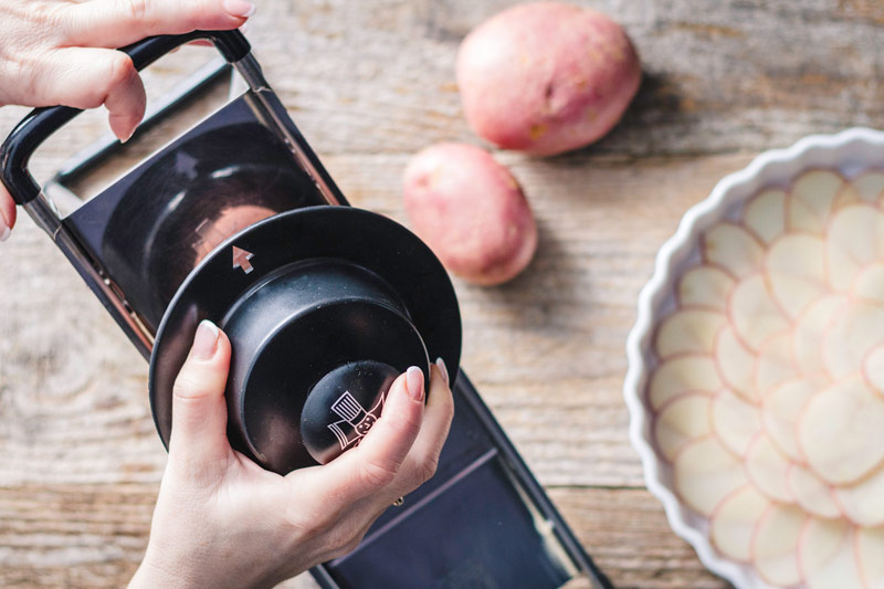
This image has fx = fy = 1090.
What's the as-the-crow-flies distance from the red potato at [470, 212] to the sliced potato at [796, 271]? Answer in a sentence. My estimate is 15.8 centimeters.
how long the red potato at [470, 212] is? Tell me briefly. Maybe 7.7 centimeters.
How wide does the round black knob at [312, 357] measure? Tell me briefly. 7.5 centimeters or so.
The red potato at [470, 212] width? Tell me briefly. Probably around 5.3 centimeters.
Width of the black plastic rim please. Tell me briefly. Looks like 9.9 centimeters.
